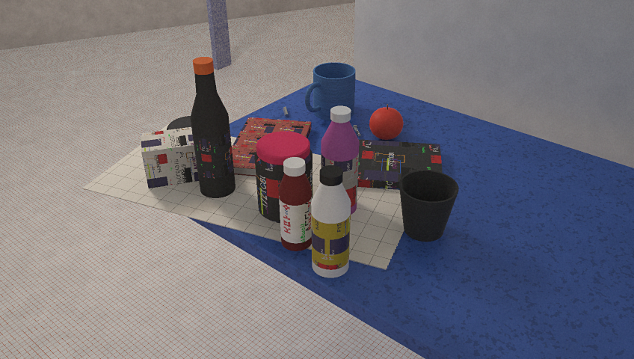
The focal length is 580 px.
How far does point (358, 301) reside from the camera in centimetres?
77.3

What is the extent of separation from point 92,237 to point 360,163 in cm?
125.0

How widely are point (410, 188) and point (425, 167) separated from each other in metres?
0.140

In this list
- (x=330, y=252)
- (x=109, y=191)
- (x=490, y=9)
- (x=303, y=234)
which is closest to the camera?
(x=330, y=252)

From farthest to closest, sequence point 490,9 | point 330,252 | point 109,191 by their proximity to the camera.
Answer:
point 490,9 → point 109,191 → point 330,252

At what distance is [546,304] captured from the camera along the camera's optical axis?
2.514ft

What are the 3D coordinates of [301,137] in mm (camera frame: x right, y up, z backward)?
(-24, 65, -892)

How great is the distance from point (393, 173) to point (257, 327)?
2.597 feet

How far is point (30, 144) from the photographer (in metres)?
2.466

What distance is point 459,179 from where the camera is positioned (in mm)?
1019

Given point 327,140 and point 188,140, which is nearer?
point 327,140

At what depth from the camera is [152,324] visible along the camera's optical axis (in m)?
1.617

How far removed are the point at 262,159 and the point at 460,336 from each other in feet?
1.209

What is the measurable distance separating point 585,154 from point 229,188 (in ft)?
2.172

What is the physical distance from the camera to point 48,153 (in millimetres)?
2402

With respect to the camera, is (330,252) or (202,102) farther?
(202,102)

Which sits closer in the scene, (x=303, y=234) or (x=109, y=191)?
(x=303, y=234)

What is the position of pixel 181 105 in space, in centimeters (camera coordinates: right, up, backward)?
(-65.0, 35.6, -277.8)

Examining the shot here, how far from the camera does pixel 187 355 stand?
1.525 metres

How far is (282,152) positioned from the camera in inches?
33.66

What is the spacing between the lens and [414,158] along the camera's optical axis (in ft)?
3.429

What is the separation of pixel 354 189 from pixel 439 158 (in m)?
0.220

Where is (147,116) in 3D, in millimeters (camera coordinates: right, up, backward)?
(-782, 292, -2682)
